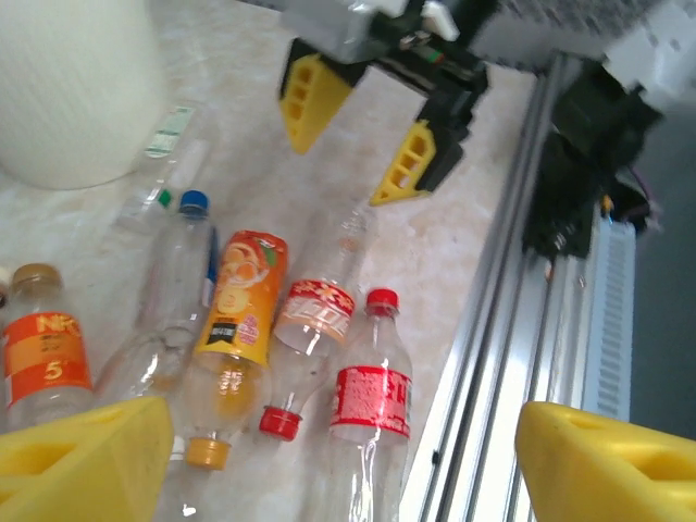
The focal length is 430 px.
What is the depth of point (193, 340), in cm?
37.0
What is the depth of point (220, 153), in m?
0.542
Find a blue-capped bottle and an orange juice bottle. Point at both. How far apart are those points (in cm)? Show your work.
Blue-capped bottle: at (148, 364), depth ≈ 34.9 cm
Orange juice bottle: at (225, 374), depth ≈ 33.4 cm
Gap across the image ≈ 6.8 cm
Depth gap = 34.9 − 33.4 = 1.5 cm
Total distance = √(gap across the image² + depth gap²) = √(6.8² + 1.5²) = 7.0 cm
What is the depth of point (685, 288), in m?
0.448
